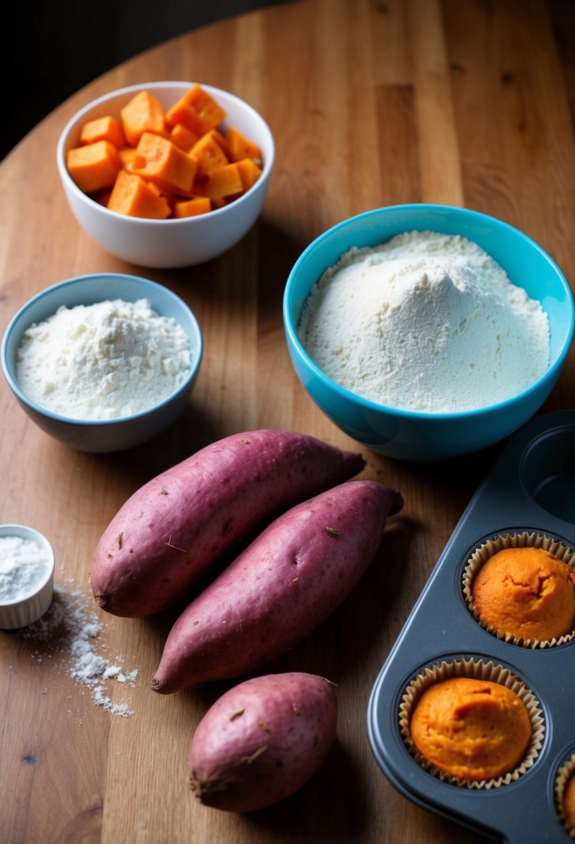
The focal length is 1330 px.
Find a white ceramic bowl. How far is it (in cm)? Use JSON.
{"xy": [179, 230], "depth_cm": 78.8}
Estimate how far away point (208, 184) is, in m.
0.81
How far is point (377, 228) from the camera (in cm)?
78.3
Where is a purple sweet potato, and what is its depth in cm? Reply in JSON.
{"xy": [207, 514], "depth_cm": 66.7}
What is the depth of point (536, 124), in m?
0.93
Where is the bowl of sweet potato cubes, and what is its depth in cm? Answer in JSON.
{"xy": [166, 171], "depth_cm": 79.2}
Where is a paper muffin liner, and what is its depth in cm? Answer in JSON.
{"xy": [474, 674], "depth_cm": 64.4}
